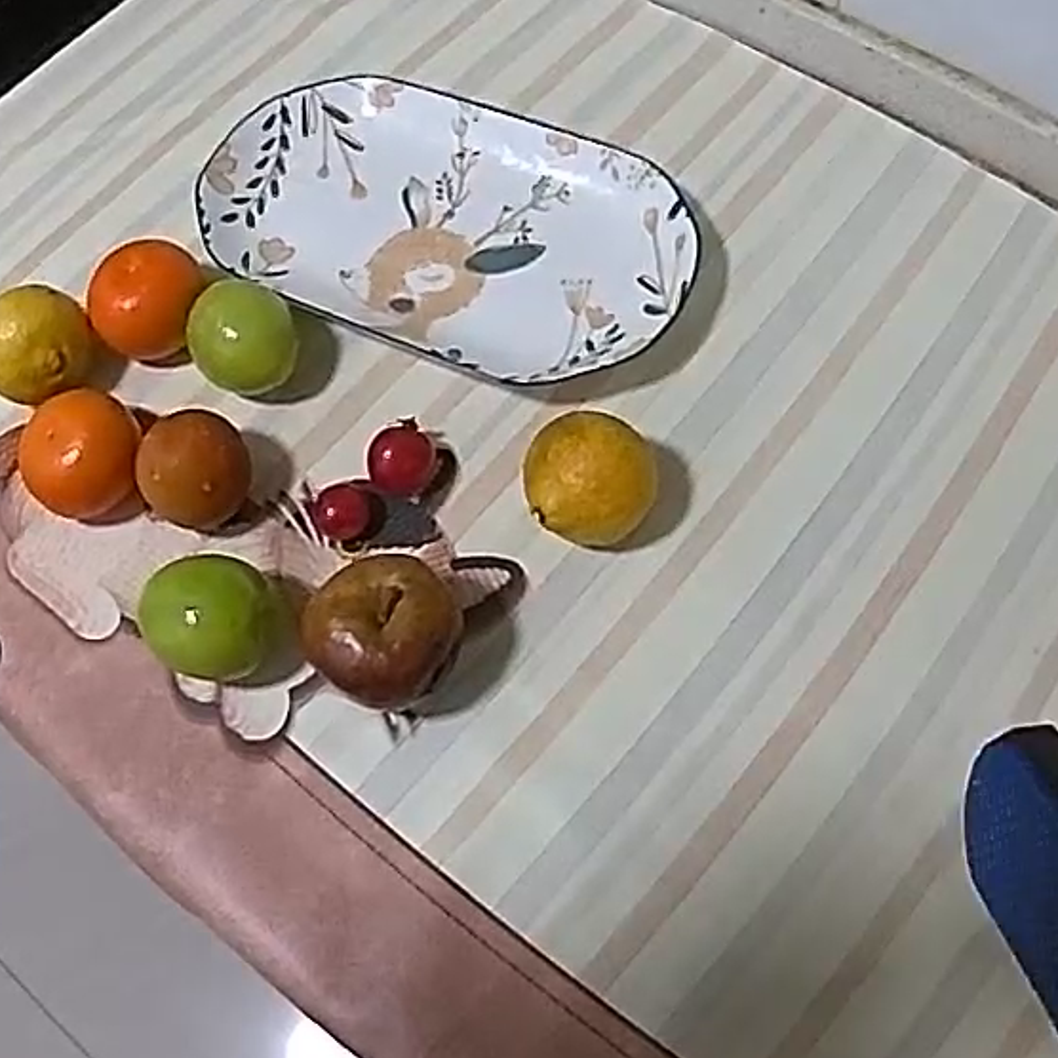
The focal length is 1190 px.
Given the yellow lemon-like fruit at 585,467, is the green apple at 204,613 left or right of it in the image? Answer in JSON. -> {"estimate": "left"}
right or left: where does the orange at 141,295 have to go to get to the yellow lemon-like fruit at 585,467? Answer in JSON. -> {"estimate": "right"}
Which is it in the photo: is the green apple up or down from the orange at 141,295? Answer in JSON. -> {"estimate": "down"}
